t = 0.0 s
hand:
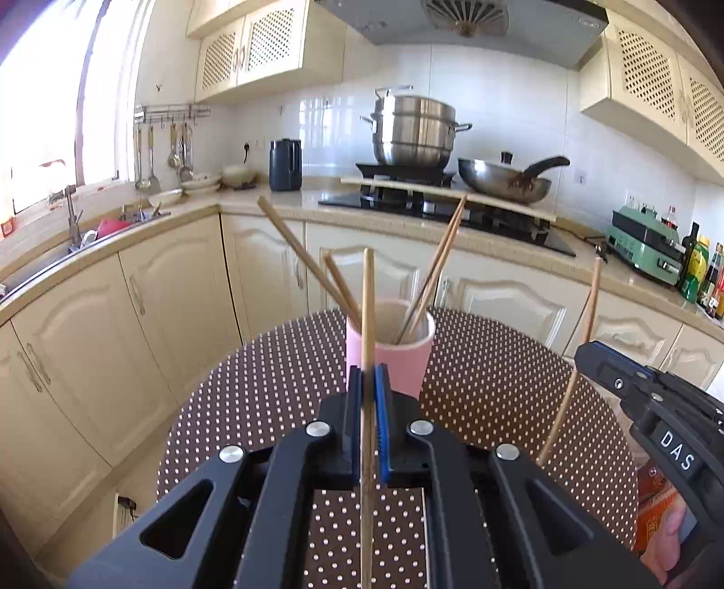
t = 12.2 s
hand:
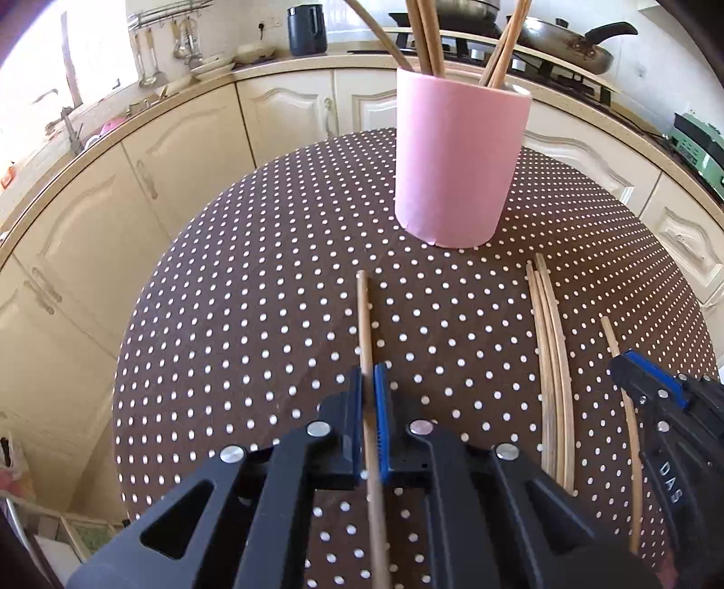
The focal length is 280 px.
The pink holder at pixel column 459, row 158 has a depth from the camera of 5.0 inches.
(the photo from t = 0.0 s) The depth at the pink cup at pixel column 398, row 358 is 8.9 inches.
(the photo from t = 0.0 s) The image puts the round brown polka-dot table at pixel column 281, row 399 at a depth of 11.6 inches.
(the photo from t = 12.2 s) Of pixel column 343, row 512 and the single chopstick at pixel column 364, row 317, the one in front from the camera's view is pixel column 343, row 512.
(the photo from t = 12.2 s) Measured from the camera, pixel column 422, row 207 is 6.5 inches away.
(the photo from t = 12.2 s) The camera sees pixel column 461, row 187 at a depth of 5.6 inches.
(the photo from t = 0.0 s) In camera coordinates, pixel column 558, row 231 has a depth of 32.9 inches.
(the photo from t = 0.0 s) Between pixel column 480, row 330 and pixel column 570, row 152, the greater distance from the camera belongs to pixel column 570, row 152.
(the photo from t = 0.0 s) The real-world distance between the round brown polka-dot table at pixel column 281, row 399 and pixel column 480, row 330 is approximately 12.9 inches.
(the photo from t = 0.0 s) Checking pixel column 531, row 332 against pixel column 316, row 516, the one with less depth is pixel column 316, row 516.
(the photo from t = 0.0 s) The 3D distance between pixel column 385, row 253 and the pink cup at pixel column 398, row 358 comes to 21.0 inches.
